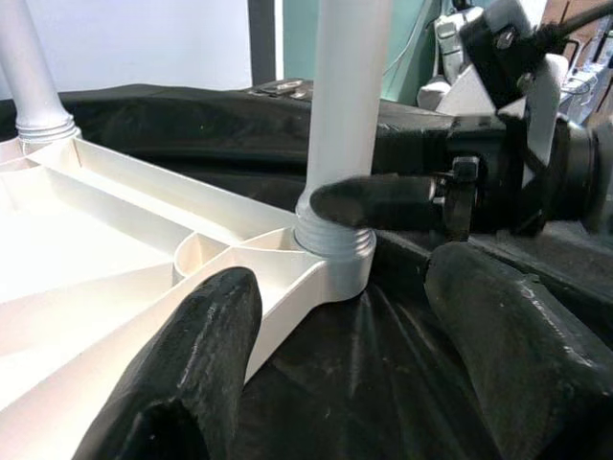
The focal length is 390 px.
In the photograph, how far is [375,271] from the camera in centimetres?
25.8

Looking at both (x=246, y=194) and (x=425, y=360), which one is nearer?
(x=425, y=360)

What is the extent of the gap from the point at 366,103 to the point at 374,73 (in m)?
0.01

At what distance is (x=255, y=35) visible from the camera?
78.1 centimetres

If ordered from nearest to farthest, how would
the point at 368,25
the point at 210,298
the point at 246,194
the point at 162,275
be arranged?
the point at 210,298 < the point at 368,25 < the point at 162,275 < the point at 246,194

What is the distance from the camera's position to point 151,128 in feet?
1.38

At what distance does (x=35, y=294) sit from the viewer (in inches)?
7.53

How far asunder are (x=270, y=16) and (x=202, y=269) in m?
0.70

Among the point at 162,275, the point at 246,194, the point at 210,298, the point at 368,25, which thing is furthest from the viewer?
the point at 246,194

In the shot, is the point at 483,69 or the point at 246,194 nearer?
the point at 483,69

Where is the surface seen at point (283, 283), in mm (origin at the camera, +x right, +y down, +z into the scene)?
(-16, 32, 229)

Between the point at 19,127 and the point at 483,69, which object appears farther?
the point at 19,127

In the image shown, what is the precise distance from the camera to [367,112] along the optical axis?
0.619 ft

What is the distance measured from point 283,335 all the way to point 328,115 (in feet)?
0.38

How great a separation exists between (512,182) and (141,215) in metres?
0.23

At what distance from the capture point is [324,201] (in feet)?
0.68

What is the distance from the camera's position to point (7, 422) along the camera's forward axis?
0.434ft

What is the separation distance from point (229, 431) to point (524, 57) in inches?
7.21

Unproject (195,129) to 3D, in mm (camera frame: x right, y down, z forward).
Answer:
(-126, -109, 428)

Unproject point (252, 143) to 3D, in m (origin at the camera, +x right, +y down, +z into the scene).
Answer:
(-0.062, -0.091, 0.415)

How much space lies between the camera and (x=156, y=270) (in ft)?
0.71

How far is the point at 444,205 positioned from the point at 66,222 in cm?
27.3

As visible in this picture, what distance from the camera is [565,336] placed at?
0.202 ft
